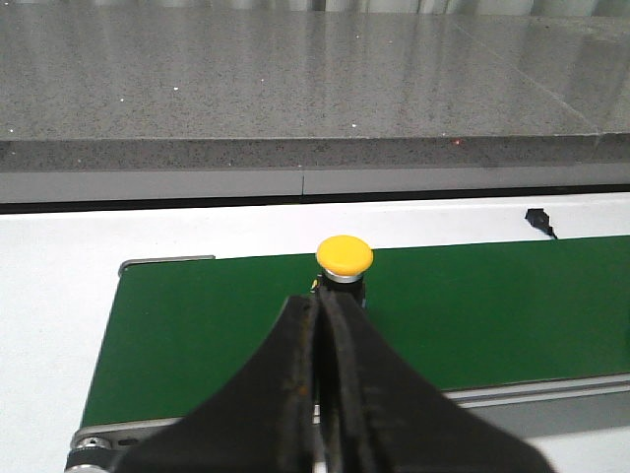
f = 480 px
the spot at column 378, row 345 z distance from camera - 3.6 inches
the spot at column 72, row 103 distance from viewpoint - 24.0 inches
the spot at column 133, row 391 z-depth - 12.4 inches
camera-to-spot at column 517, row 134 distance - 23.7 inches
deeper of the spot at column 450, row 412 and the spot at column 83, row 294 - the spot at column 83, row 294
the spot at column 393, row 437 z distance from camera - 2.4 inches
